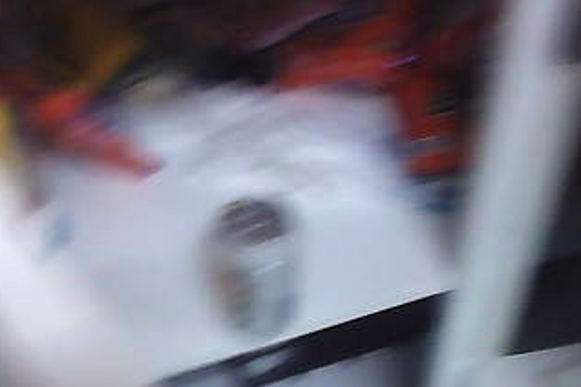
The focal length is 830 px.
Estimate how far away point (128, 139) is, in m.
0.859
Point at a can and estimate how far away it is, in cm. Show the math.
Pixel: (254, 251)
Edge pixels: (212, 267), (293, 267)
Size in pixels = 293 - 212 = 81 px
Real size ≈ 6.5 cm
Distance from the camera = focal length · real size / size in pixels = 830 · 6.5 / 81 = 66.6 cm
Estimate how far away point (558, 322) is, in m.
0.829
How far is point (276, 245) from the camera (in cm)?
61.5
